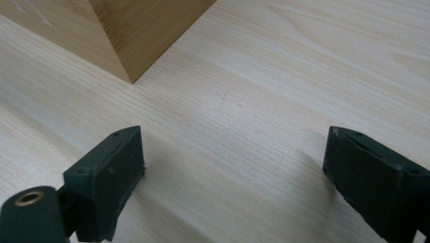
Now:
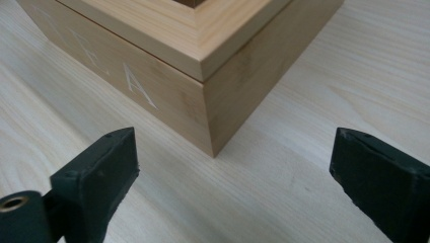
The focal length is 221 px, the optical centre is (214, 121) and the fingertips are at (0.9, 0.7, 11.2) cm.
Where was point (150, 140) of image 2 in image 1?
[55, 72]
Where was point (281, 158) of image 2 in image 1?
[212, 77]
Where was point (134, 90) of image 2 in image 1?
[23, 9]
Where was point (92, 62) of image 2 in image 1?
out of view
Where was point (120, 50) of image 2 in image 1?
out of view
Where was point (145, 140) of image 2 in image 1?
[48, 72]
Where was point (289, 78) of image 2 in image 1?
[224, 2]
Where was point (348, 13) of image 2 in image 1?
out of view
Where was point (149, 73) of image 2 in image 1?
out of view
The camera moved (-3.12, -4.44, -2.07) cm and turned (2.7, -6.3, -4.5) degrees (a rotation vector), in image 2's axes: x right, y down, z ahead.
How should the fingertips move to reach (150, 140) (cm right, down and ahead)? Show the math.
Same point in image 1: (55, 72)
Lens distortion: small
Without the rotation = (55, 72) rotated by (-2.7, 6.3, 4.5) degrees = (94, 75)
Disparity in y = 75 - 140 = -65 px
Pixels from centre = 75 - 121 = -46 px
Depth = (focal length * move down - pixels from centre * move ahead) / disparity = (221 * (-4.44) - (-46) * (-2.07)) / (-65) = (-981.24 - 95.22) / (-65) = -1076.46 / (-65) = 16.6 cm
Right of the camera = (x - centre x) * depth / focal length = (150 - 214) * 16.6 / 221 = -4.8 cm
Down from the camera = (y - centre y) * depth / focal length = (140 - 121) * 16.6 / 221 = 1.4 cm
From the fingertips = (right, down, depth) - fingertips = (-4.8, 1.4, 16.6) - (0.9, 0.7, 11.2) = (-5.7, 0.7, 5.4) cm
Would the fingertips close on that exact spot? no
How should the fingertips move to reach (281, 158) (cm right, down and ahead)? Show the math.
Same point in image 1: (212, 77)
Lens distortion: small
Without the rotation = (212, 77) rotated by (-2.7, 6.3, 4.5) degrees = (239, 88)
Disparity in y = 88 - 158 = -70 px
Pixels from centre = 88 - 121 = -33 px
Depth = (focal length * move down - pixels from centre * move ahead) / disparity = (221 * (-4.44) - (-33) * (-2.07)) / (-70) = (-981.24 - 68.31) / (-70) = -1049.55 / (-70) = 15.0 cm
Right of the camera = (x - centre x) * depth / focal length = (281 - 214) * 15.0 / 221 = 4.5 cm
Down from the camera = (y - centre y) * depth / focal length = (158 - 121) * 15.0 / 221 = 2.5 cm
From the fingertips = (right, down, depth) - fingertips = (4.5, 2.5, 15.0) - (0.9, 0.7, 11.2) = (3.6, 1.8, 3.8) cm
Would the fingertips close on that exact spot? no
